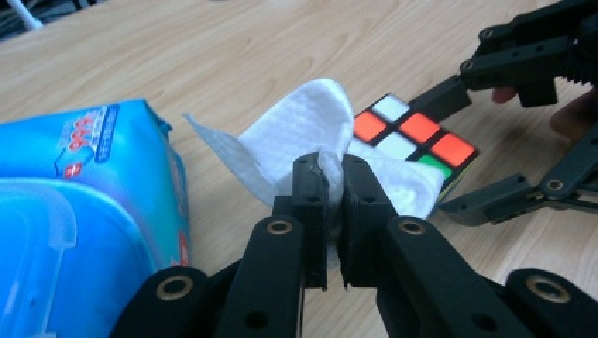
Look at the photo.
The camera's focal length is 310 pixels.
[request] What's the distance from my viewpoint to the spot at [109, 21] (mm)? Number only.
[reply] 326
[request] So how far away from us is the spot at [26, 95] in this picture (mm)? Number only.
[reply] 263
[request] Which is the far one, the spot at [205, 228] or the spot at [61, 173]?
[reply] spot at [205, 228]
